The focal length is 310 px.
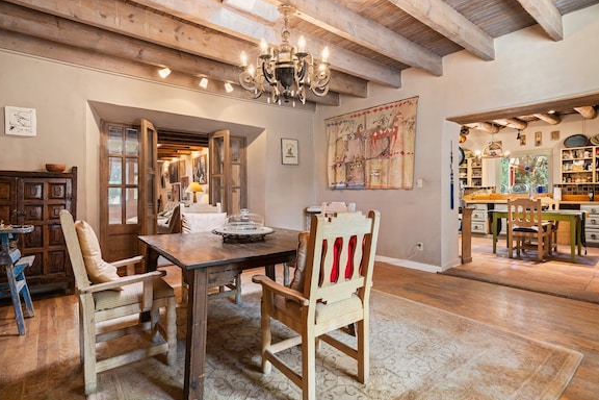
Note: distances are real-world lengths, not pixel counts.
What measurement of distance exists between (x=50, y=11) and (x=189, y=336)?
2822 millimetres

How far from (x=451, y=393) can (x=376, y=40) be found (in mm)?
3122

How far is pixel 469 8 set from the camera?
2.99 metres

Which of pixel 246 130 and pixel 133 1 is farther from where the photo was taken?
pixel 246 130

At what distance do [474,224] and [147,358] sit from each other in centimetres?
767

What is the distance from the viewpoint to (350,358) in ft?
6.65

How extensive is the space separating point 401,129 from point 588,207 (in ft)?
15.4

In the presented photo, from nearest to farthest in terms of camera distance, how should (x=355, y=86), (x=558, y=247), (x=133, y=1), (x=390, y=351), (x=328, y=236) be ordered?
(x=328, y=236) → (x=390, y=351) → (x=133, y=1) → (x=355, y=86) → (x=558, y=247)

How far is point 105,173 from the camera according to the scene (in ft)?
14.1

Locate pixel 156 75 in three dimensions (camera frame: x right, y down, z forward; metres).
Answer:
(-1.85, -1.62, 4.07)

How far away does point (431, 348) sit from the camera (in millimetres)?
2127

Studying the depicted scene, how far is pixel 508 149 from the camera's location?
796 centimetres

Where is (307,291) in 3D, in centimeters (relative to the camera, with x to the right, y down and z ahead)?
(4, 44, 152)

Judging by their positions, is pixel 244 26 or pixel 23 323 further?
pixel 244 26

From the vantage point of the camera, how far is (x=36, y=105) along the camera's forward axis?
11.1 ft

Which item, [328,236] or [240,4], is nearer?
[328,236]

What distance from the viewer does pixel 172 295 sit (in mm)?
1954

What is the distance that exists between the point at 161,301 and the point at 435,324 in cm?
206

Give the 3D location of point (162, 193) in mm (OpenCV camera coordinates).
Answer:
(-5167, -261, 11925)

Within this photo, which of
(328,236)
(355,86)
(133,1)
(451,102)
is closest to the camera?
(328,236)

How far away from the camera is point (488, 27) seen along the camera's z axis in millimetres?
3337

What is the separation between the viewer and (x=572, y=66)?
305cm

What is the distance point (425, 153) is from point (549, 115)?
4611 millimetres
